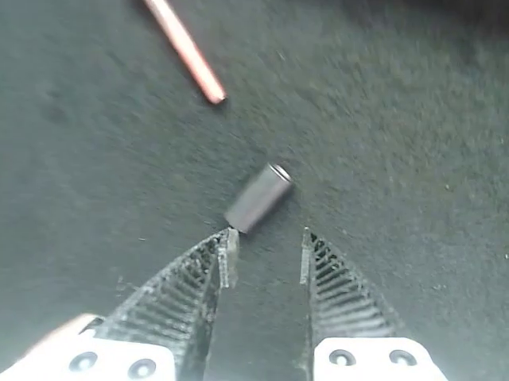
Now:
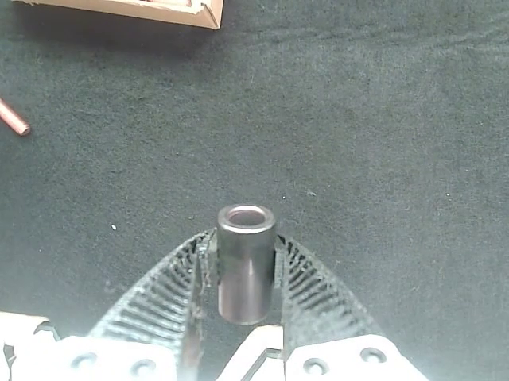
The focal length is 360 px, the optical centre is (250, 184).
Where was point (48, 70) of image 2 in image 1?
[275, 12]
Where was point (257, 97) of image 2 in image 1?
out of view
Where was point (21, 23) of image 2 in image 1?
out of view
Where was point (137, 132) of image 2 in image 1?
[394, 138]
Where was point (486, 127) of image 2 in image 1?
out of view
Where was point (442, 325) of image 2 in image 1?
out of view
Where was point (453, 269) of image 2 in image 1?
out of view
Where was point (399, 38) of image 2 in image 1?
out of view
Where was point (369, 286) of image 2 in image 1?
out of view
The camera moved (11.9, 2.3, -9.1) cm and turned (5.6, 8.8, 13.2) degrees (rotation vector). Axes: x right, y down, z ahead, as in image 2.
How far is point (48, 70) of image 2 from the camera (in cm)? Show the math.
Match in image 1: (275, 12)
Lens distortion: small
Corrected for the turn = (275, 12) rotated by (-5.6, -8.8, -13.2) degrees = (185, 57)
Shift in x = 185 - 48 = 137 px
Pixels from centre = 185 - 250 = -65 px
Depth = (focal length · move right - pixels from centre · move ahead) / shift = (360 · 11.9 - (-65) · (-9.1)) / 137 = (4284 - 591.5) / 137 = 3692.5 / 137 = 27.0 cm
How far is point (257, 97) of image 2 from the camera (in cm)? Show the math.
Match in image 1: out of view, so can't triangulate
Depth by eye ≈ 25.3 cm
